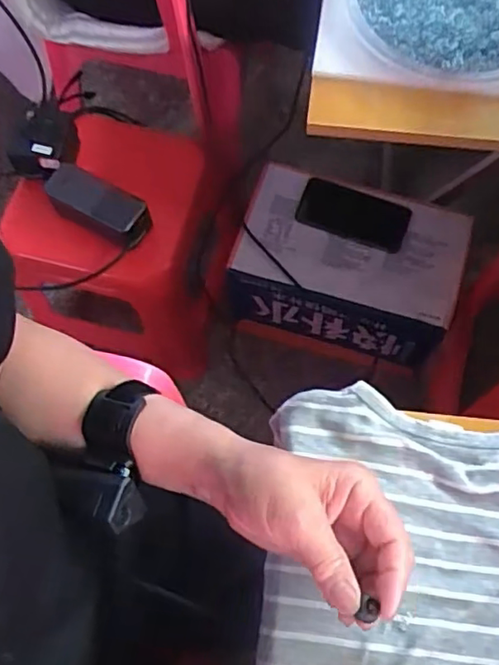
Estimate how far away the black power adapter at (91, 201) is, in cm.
75.1
